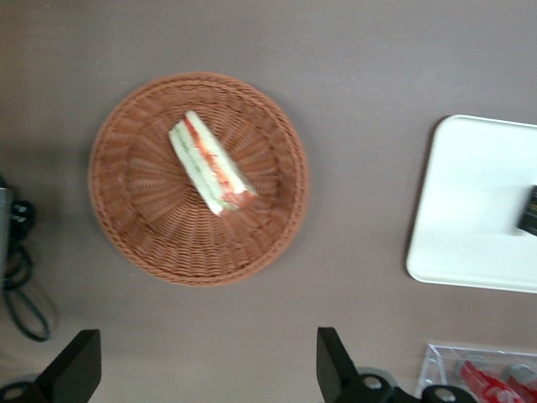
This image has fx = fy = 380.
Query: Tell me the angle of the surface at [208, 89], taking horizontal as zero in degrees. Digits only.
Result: 57
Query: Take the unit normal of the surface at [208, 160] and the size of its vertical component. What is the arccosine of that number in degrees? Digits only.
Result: 37
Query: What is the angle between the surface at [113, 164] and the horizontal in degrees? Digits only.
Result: 59
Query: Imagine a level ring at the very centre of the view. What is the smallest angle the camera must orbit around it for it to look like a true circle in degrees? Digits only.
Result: 15
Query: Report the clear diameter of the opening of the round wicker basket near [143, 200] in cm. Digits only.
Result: 27.3
